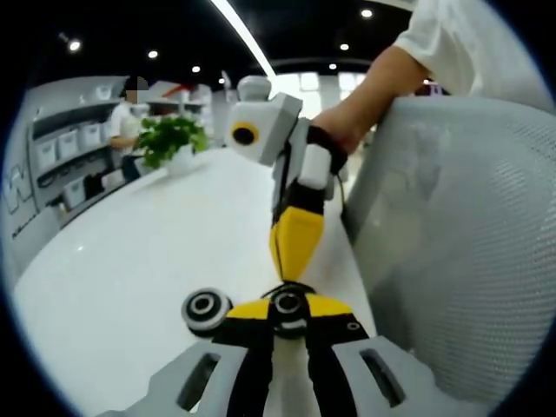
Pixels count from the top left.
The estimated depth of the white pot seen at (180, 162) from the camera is 27.4 inches.
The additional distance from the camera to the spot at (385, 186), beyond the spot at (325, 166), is 3.0 inches.
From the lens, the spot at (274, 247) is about 5.4 inches away.
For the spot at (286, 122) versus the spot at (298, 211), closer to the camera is the spot at (298, 211).
